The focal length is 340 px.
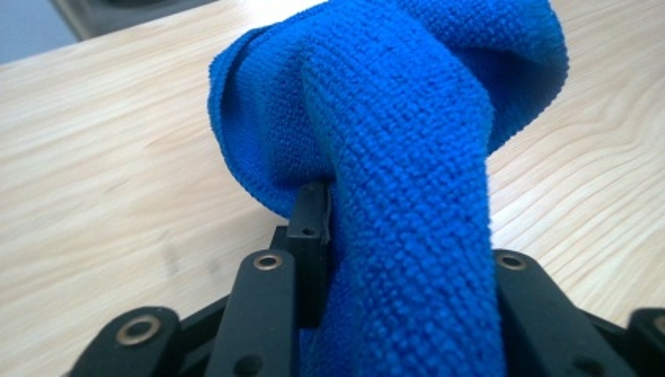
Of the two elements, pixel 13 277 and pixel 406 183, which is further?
pixel 13 277

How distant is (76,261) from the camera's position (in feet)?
0.64

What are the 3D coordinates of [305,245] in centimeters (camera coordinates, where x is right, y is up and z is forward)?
(-0.6, -1.3, 7.8)

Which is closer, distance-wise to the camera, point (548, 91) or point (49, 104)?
point (548, 91)

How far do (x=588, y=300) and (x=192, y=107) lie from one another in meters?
0.29

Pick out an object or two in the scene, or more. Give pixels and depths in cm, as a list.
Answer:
- cloth (408, 157): 6.2 cm

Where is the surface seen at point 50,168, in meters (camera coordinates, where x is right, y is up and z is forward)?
(-0.199, 0.014, 0.238)

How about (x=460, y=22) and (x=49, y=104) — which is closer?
(x=460, y=22)

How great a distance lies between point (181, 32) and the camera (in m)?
0.34

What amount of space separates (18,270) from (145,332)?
202 mm

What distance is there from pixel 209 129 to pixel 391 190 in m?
0.23

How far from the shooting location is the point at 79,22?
1.15 meters

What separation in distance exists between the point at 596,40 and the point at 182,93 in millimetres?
376

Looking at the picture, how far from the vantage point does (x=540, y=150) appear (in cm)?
23.6

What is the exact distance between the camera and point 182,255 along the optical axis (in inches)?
7.76

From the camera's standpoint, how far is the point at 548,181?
221mm

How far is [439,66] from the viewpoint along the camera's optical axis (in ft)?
0.22

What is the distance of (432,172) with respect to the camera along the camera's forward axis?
61 millimetres
